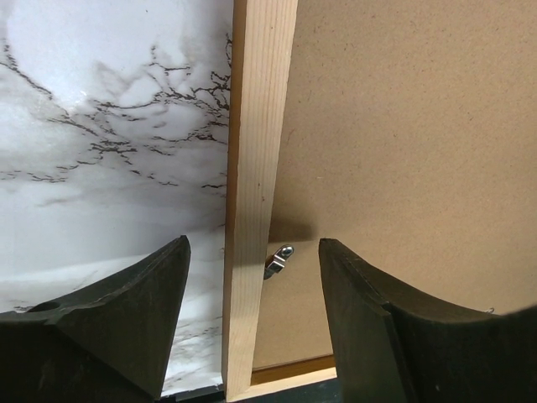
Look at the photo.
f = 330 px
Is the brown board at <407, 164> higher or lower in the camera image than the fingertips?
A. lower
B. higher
B. higher
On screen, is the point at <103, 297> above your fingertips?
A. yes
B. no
B. no
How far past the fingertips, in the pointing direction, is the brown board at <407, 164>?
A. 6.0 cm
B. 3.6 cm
B. 3.6 cm
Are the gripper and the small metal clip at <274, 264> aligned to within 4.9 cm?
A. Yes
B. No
A. Yes
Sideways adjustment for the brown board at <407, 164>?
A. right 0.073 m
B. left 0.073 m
A. right 0.073 m
